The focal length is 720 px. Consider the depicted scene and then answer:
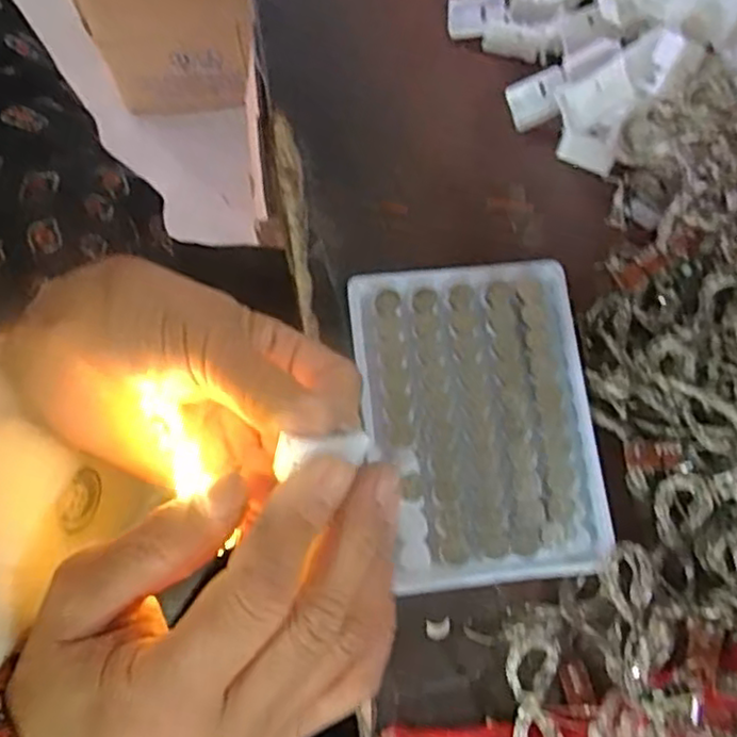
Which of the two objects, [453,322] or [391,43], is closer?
[453,322]

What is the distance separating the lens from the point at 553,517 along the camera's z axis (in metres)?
0.28

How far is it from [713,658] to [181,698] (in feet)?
0.65

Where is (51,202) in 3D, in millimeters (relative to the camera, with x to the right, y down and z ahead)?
(-104, -54, 235)

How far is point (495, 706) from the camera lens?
0.907 ft

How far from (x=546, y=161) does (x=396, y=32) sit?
104mm

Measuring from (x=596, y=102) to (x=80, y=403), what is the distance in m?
0.25

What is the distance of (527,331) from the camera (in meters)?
0.30

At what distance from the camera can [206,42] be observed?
993mm

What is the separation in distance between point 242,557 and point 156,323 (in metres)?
0.09

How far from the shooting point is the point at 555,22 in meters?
0.35

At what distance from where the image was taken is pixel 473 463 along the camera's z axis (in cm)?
29.0

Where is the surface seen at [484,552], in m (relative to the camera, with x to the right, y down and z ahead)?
(0.045, 0.072, 0.279)

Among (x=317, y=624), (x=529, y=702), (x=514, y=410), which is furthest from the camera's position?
(x=514, y=410)

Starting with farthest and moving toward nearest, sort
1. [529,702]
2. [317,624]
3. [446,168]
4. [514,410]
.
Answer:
[446,168]
[514,410]
[529,702]
[317,624]

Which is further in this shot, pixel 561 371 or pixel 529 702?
pixel 561 371

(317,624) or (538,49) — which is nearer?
(317,624)

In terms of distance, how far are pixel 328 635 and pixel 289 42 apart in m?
0.29

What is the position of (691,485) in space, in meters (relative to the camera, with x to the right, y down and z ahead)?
(0.129, 0.047, 0.286)

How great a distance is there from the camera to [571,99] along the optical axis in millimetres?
324

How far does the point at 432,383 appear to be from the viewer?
29.7 cm

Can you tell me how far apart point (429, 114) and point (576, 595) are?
232 mm

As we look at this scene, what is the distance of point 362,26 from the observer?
0.37 metres
